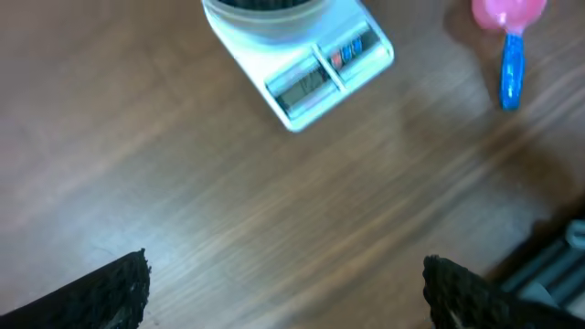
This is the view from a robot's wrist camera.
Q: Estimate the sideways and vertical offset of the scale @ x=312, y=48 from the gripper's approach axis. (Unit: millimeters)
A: The alignment correction needed for the scale @ x=312, y=48 in the tool frame is 20 mm to the right and 44 mm up.
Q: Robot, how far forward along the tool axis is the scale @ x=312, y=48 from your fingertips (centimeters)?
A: About 27.9 cm.
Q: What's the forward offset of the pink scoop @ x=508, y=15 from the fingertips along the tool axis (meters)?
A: Close to 0.299 m.
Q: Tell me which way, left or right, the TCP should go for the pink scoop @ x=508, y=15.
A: Pretty sure it's right.
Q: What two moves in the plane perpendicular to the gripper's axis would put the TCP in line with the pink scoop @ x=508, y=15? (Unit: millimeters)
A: Go 240 mm to the right and 79 mm up.
